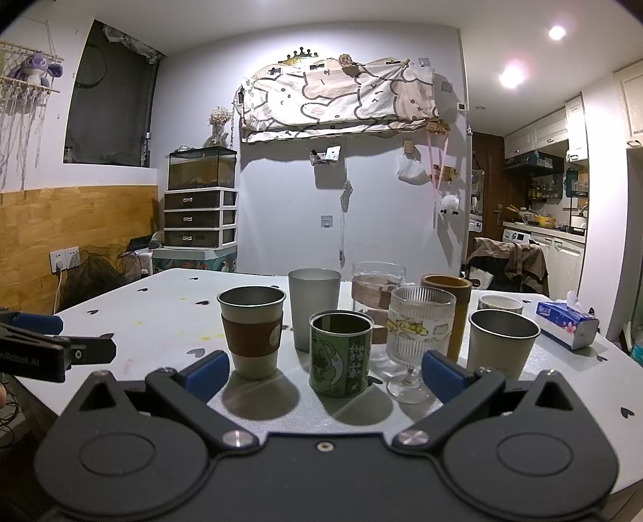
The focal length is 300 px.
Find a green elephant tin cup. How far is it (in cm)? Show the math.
Position in the image: (342, 347)
Endpoints: (309, 353), (369, 353)
Apparent span = 369 − 309 = 60 px
Physical span ≈ 6.5 cm
Distance from the camera = focal length × physical span / apparent span = 300 × 6.5 / 60 = 32.5 cm
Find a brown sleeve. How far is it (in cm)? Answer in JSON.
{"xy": [252, 331], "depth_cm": 31.7}
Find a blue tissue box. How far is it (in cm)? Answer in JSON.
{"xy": [567, 323], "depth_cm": 38.7}
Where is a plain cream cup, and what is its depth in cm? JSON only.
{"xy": [502, 341], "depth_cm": 24.0}
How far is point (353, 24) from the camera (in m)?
1.091
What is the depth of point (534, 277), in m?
1.177
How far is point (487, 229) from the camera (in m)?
2.969
